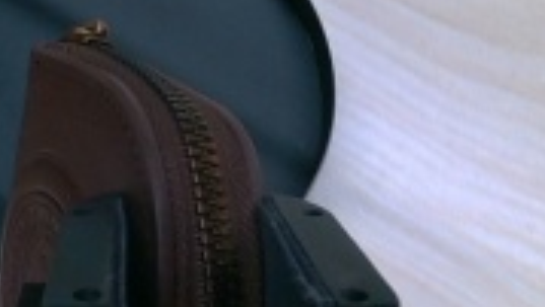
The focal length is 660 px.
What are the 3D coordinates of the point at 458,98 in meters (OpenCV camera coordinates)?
(0.066, -0.019, 0.264)

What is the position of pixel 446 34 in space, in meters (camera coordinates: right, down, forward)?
(0.061, -0.043, 0.266)

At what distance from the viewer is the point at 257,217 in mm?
113

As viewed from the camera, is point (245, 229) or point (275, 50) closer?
point (245, 229)

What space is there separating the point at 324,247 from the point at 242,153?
32 mm

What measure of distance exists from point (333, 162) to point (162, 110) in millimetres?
148

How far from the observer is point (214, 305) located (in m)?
0.105

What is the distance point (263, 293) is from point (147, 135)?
3.4cm

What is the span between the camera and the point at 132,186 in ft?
0.381

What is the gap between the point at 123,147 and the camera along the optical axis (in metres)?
0.120

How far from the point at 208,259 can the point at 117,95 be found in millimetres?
39

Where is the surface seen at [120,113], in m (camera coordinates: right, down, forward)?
(-0.029, -0.008, 0.122)

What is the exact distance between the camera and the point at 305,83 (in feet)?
0.853

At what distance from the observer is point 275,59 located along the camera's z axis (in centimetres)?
26.1

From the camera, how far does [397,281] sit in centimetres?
25.7

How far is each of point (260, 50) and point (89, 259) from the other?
186mm

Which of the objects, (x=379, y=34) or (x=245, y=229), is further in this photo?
(x=379, y=34)

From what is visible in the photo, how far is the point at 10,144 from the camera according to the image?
0.850ft

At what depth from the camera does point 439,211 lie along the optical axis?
0.852 ft

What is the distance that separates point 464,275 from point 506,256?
0.052 ft
